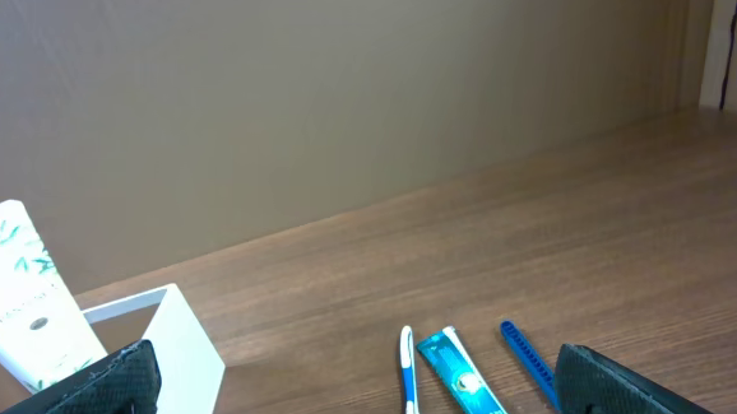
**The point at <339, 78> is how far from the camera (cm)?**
Maybe 55.3 cm.

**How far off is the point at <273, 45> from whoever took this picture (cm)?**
It's about 52.9 cm away.

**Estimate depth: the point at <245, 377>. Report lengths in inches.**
Somewhere near 14.5 in.

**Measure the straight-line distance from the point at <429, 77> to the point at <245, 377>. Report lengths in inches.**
Best guess: 16.9 in.

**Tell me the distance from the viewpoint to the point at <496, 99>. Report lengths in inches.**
Around 23.1 in.

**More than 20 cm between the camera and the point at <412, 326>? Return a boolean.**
True

